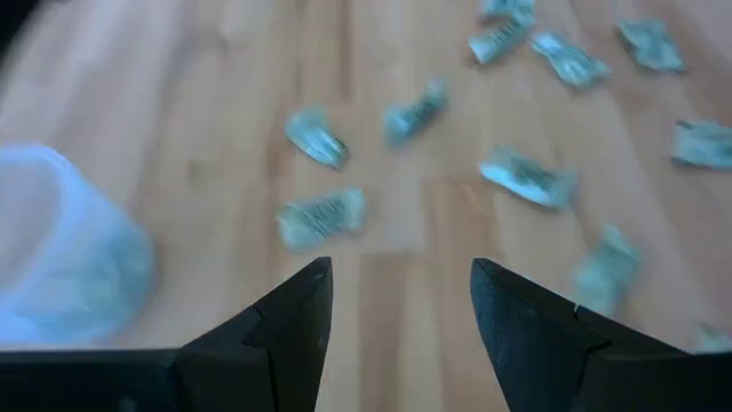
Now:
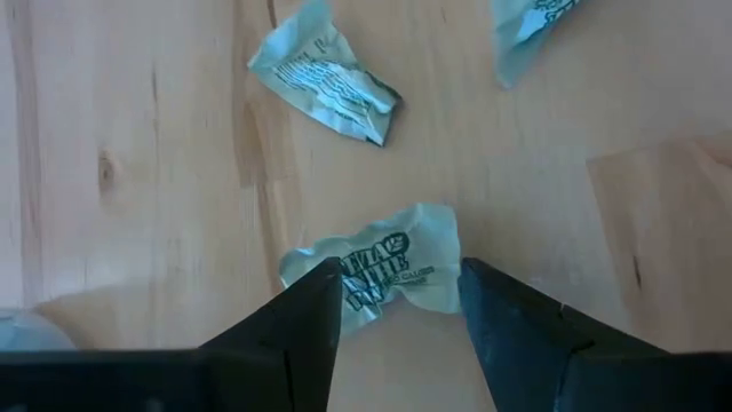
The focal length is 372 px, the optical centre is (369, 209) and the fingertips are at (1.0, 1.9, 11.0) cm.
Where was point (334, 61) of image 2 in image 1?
[322, 130]
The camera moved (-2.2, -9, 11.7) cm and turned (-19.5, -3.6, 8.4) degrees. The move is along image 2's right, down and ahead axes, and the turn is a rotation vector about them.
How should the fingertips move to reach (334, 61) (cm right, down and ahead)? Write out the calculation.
Match in image 1: (322, 130)
Lens distortion: small
With the camera's turn undone = (322, 130) rotated by (19.5, 3.6, -8.4) degrees = (318, -10)
Parallax in y = -10 − 61 = -71 px
Pixels from centre = -10 − 209 = -219 px
Depth = (focal length × move down − pixels from centre × move ahead) ÷ parallax = (372 × (-9) − (-219) × 11.7) ÷ (-71) = (-3348 − (-2562.3)) ÷ (-71) = -785.7 ÷ (-71) = 11.1 cm
Right of the camera = (x − centre x) × depth ÷ focal length = (334 − 369) × 11.1 ÷ 372 = -1.0 cm
Down from the camera = (y − centre y) × depth ÷ focal length = (61 − 209) × 11.1 ÷ 372 = -4.4 cm
Offset = (right, down, depth) − fingertips = (-1.0, -4.4, 11.1) − (1.0, 1.9, 11.0) = (-2.0, -6.3, 0.1) cm
Between the fingers? no
